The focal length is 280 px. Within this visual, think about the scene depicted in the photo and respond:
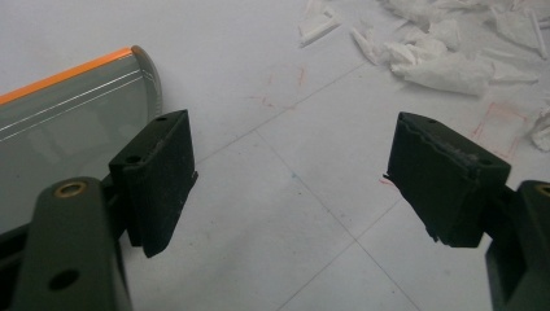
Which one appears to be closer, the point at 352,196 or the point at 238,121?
the point at 352,196

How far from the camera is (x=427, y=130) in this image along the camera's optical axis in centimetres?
9.0

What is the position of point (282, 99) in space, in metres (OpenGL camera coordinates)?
(0.005, 0.041, -0.204)

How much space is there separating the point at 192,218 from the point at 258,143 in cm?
6.2

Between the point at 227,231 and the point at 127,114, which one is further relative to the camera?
the point at 127,114

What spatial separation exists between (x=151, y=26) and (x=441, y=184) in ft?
0.842

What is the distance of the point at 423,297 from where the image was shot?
5.41 inches

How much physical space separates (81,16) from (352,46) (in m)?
0.241

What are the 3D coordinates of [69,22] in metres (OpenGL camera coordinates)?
(-0.180, 0.117, -0.245)

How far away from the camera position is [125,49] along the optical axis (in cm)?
22.0

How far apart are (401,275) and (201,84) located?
0.178 metres

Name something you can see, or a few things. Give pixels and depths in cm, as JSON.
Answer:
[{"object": "dustpan", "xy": [57, 117], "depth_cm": 18.9}]

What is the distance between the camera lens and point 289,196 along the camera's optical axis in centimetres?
16.4

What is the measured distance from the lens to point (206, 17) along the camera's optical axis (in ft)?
0.827

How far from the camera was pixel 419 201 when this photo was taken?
0.091m

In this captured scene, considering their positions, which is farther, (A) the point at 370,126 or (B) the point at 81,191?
(A) the point at 370,126

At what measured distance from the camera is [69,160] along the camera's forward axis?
0.172 m

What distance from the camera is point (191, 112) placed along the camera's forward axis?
0.196 metres
